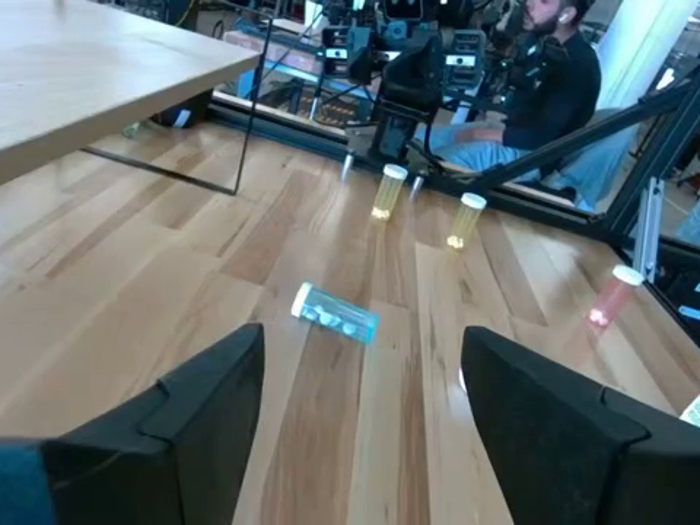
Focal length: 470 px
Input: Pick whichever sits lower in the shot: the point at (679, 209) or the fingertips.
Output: The fingertips are lower in the shot.
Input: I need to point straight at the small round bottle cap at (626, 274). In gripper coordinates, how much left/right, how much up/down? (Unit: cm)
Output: The gripper should go 27.7 cm right and 10.8 cm down.
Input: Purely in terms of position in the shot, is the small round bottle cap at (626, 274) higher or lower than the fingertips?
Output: In the shot, the small round bottle cap at (626, 274) appears higher than the fingertips.
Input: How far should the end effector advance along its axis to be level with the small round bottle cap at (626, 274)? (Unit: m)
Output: Around 0.331 m to go.
